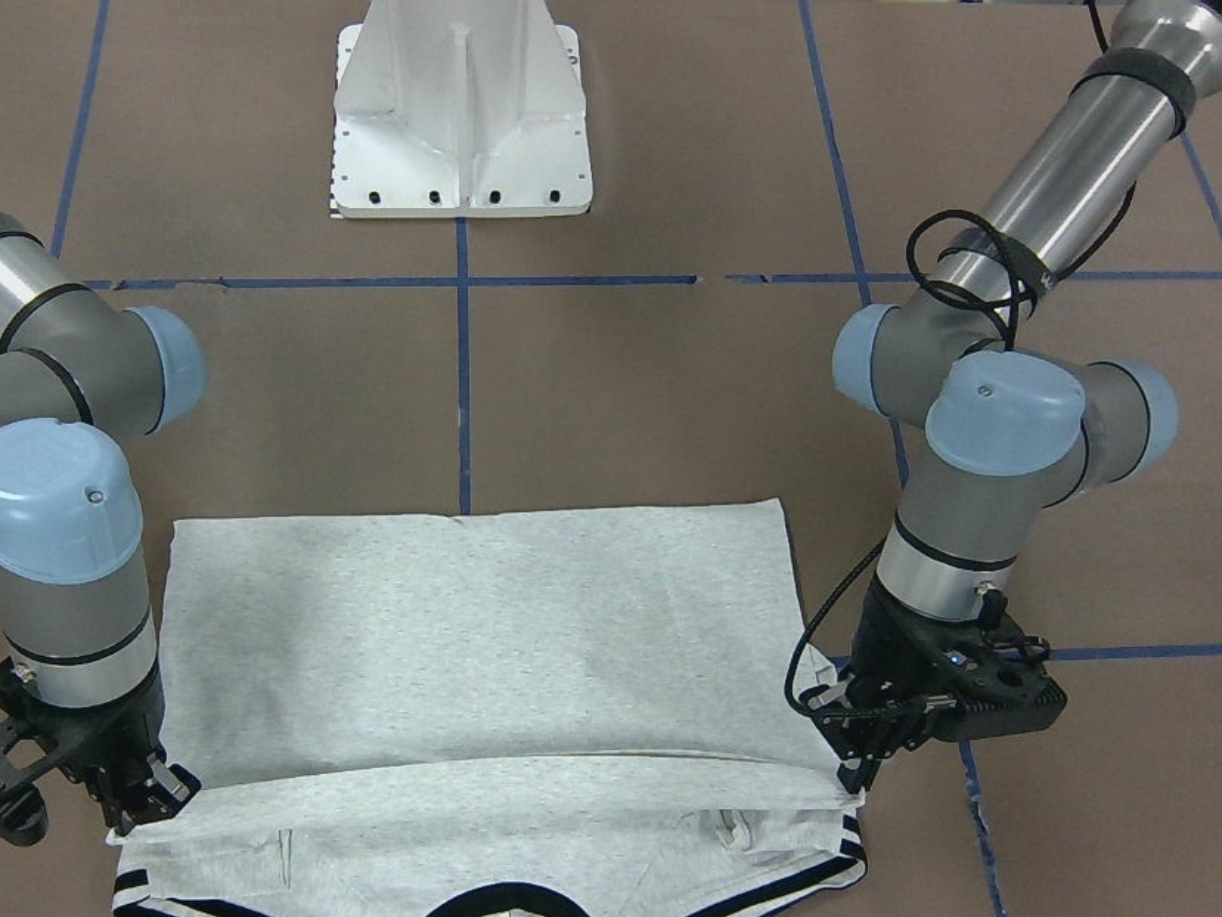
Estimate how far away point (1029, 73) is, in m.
1.161
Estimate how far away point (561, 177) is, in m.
1.044
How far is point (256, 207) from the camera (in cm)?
102.3
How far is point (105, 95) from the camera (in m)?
1.078
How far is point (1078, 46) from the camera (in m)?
1.184
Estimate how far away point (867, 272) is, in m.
1.023
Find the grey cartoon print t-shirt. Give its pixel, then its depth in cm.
(393, 734), 80.4 cm
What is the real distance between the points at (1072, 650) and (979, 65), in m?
0.690
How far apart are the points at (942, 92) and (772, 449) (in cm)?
51.7
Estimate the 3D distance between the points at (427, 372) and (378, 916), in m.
0.482
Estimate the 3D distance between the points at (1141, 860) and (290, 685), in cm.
68.2
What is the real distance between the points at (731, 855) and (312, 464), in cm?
48.4
